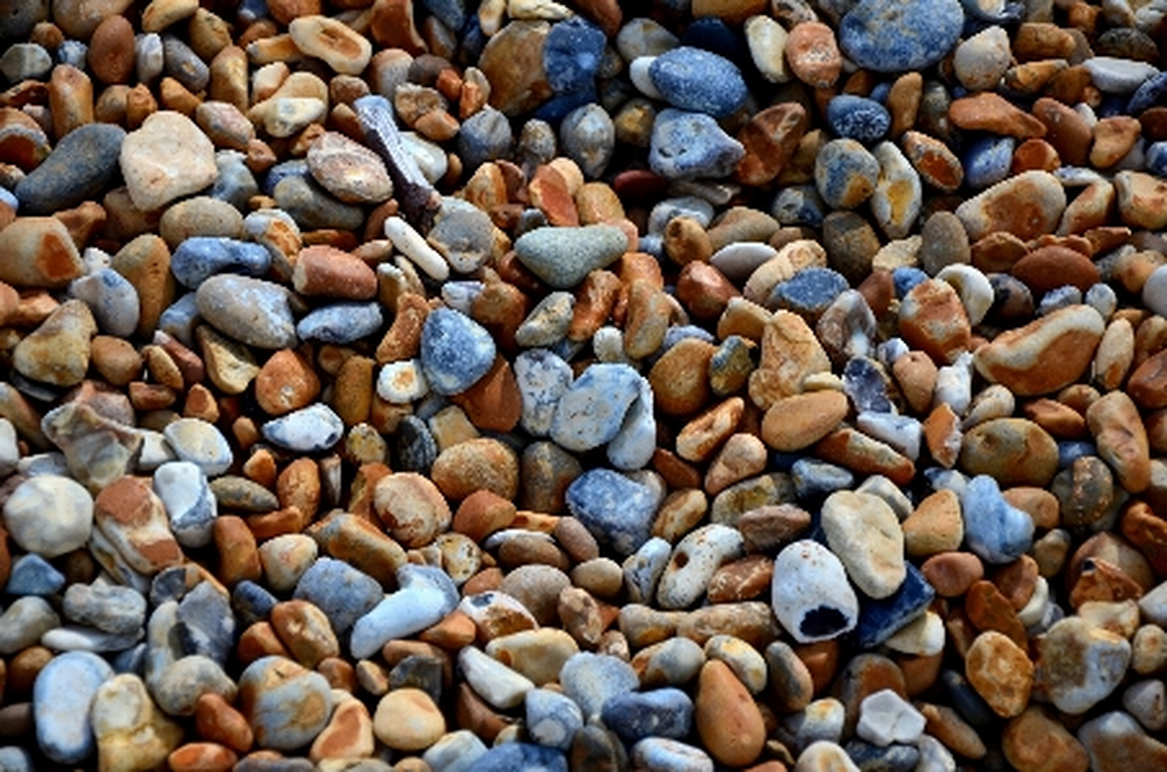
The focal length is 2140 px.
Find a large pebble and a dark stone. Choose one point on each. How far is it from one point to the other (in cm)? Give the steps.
Large pebble: at (1044, 349), depth ~ 78.9 cm
Dark stone: at (73, 171), depth ~ 82.3 cm
Difference in the image plane ~ 37.2 cm
Depth difference = 82.3 - 78.9 = 3.4 cm
Straight-line distance = sqrt(difference in the image plane**2 + depth difference**2) = sqrt(37.2**2 + 3.4**2) = 37.4 cm
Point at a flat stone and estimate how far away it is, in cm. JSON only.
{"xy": [166, 161], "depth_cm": 82.0}
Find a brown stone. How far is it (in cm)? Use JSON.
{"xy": [995, 117], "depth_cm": 86.0}
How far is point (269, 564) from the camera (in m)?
0.749
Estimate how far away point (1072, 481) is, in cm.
76.6
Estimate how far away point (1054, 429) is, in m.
0.781
